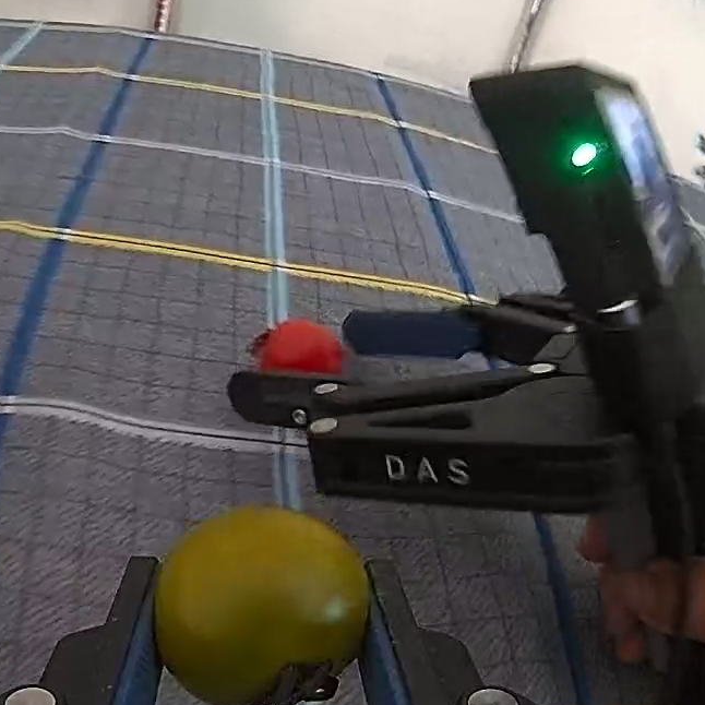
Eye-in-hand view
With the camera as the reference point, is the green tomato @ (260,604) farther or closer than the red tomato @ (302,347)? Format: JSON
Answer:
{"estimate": "closer"}
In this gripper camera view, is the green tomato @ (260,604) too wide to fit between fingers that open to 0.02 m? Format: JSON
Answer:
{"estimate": true}
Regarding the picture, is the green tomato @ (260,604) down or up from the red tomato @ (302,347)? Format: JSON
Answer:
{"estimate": "down"}
